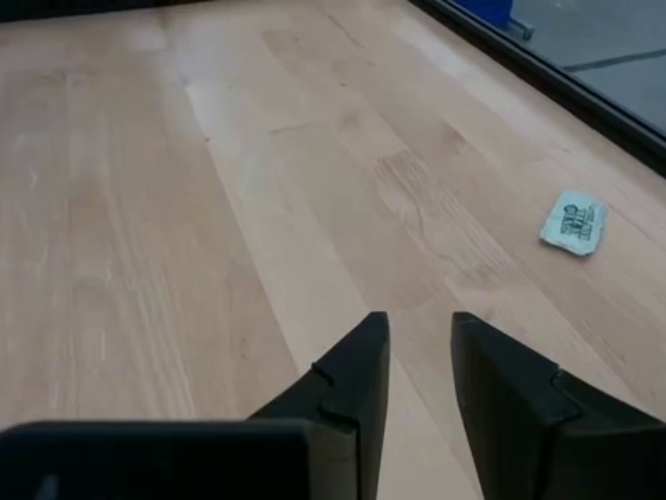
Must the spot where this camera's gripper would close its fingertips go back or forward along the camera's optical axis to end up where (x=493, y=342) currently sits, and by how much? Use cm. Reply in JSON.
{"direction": "back", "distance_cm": 2.4}

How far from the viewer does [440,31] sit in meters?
0.50

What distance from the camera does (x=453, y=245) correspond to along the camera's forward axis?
27.0 cm

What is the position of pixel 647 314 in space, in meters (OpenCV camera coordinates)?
(0.173, 0.036, 0.230)

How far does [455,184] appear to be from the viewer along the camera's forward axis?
1.020 ft

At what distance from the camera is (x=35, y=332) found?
0.770 feet

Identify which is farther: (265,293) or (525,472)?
(265,293)

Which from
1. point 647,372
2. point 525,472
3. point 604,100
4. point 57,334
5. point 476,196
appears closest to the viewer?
point 525,472

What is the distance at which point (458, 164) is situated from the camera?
0.33 metres

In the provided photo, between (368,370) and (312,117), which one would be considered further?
(312,117)

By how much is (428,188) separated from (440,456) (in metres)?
0.18

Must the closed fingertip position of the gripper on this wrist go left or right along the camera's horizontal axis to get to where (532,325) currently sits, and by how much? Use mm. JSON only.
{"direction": "right", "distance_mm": 85}

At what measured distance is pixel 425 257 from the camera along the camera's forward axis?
0.26 meters

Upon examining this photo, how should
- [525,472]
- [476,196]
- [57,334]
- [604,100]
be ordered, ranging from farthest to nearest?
[604,100], [476,196], [57,334], [525,472]

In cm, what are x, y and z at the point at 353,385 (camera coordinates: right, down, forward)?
(0.3, 2.1, 6.8)

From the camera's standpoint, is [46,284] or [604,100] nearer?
[46,284]

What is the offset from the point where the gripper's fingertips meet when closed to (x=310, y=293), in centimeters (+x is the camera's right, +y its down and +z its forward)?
(-3.3, 0.5, 13.9)

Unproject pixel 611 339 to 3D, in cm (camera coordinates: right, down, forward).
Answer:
(14.5, 4.7, 22.0)

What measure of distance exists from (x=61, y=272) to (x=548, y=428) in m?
0.27

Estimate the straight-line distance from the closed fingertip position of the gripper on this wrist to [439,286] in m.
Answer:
0.15

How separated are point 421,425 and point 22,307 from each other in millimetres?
211

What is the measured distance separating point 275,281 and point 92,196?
146mm

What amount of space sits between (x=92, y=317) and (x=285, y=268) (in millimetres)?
101

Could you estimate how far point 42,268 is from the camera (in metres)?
0.27

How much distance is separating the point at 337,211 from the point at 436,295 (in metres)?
0.09

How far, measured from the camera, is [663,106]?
1970mm

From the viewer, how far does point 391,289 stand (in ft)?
0.81
